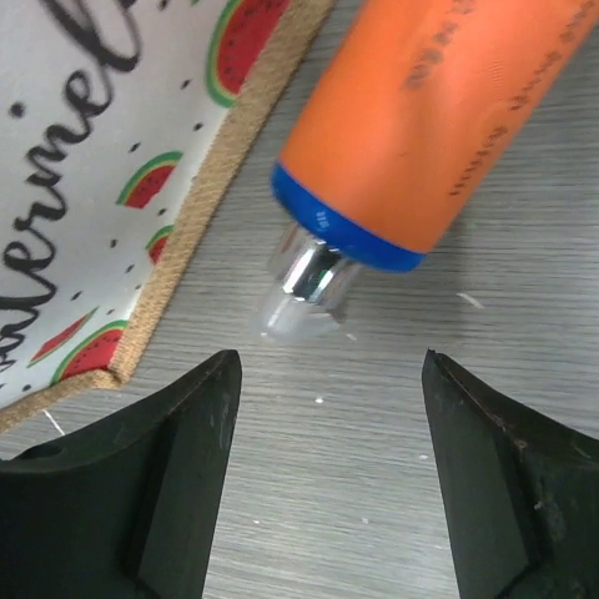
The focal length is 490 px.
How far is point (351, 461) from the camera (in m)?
0.213
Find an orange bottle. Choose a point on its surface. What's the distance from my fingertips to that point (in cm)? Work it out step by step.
Where the fingertips would meet: pixel (330, 364), depth: about 14.9 cm
Orange bottle: pixel (432, 84), depth: about 11.4 cm
Forward = object depth - fingertip depth = 11.4 - 14.9 = -3.5 cm
Right of the fingertips: about 2.4 cm
Down from the fingertips: about -7.0 cm
Straight-line distance = sqrt(forward^2 + right^2 + down^2) = sqrt((-3.5)^2 + 2.4^2 + (-7.0)^2) = 8.2 cm
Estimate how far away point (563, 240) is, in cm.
16.6
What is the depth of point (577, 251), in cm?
16.6
